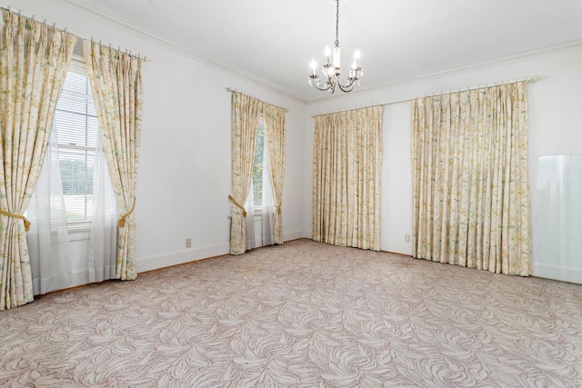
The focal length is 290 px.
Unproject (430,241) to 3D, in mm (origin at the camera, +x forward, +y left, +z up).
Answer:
(4582, -2241, -759)

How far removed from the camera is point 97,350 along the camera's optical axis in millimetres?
1941

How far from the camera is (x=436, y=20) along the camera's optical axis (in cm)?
319

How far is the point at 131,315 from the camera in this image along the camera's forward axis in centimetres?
246

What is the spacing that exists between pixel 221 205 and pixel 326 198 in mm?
2235

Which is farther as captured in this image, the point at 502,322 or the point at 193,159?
the point at 193,159

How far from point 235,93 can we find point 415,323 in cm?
405

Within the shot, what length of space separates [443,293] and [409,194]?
2.13m

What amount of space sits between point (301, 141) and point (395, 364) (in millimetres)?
4915

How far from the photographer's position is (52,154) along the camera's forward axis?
2.84 meters

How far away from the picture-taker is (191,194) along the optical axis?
13.6 ft

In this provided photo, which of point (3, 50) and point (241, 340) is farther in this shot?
point (3, 50)

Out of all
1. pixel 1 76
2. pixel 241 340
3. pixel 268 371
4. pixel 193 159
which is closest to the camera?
pixel 268 371

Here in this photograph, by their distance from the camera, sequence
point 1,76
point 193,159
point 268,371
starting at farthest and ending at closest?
1. point 193,159
2. point 1,76
3. point 268,371

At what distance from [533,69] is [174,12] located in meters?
4.65

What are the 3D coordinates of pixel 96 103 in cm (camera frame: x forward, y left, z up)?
(309, 210, 98)

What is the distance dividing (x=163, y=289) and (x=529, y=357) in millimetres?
3212

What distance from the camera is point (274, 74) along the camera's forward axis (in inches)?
192

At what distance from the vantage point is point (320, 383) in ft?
5.41

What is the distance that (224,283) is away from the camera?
3.34 metres

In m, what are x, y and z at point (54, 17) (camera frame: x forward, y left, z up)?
(2.85, 2.37, 1.76)

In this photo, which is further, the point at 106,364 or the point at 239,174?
the point at 239,174

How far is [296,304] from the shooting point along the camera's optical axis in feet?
9.08
